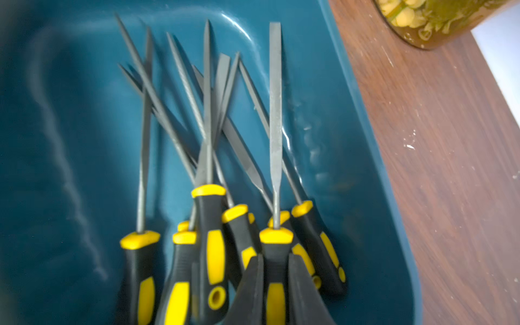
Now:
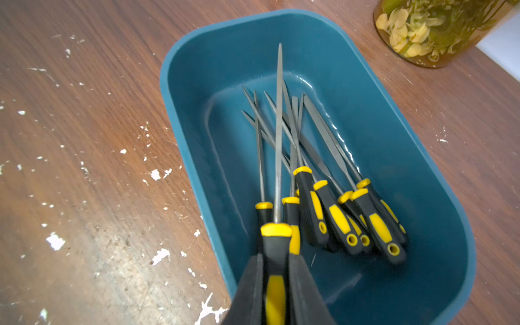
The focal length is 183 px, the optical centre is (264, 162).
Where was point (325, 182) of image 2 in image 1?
[244, 208]
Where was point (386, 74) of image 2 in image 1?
[364, 44]
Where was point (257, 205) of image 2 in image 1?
[123, 242]
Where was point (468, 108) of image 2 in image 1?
[444, 108]
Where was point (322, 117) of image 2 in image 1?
[260, 99]
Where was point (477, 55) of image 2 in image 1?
[469, 43]
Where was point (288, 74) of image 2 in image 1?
[218, 12]
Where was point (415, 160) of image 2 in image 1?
[373, 196]
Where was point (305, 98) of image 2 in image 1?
[241, 60]
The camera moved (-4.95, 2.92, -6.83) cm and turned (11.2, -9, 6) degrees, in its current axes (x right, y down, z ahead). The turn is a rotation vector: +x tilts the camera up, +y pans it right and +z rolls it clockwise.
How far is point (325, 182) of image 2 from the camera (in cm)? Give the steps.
Match in image 1: (244, 208)
Lens distortion: small
With the camera's turn undone = (244, 208) rotated by (-11.2, 9, -6) degrees = (280, 249)
Shift in y = 249 - 182 = 67 px
Pixels from centre = 249 - 162 = 87 px
Depth = (focal length * move down - pixels from centre * move ahead) / shift = (183 * 2.92 - 87 * (-6.83)) / 67 = (534.36 - (-594.21)) / 67 = 1128.57 / 67 = 16.8 cm
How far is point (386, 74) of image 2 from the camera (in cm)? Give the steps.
Match in image 1: (364, 44)
Lens distortion: small, but non-square pixels can throw off triangulation
Estimated depth ≈ 26.7 cm
